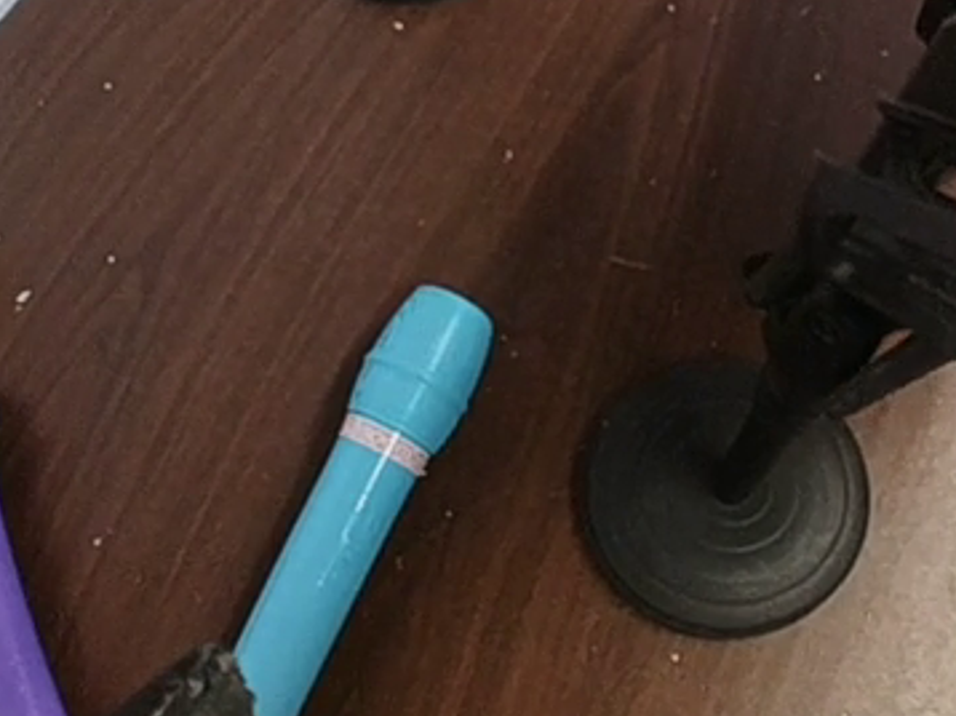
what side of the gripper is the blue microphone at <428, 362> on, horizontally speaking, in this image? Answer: left
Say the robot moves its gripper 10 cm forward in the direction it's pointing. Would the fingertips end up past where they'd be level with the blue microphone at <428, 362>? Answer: No
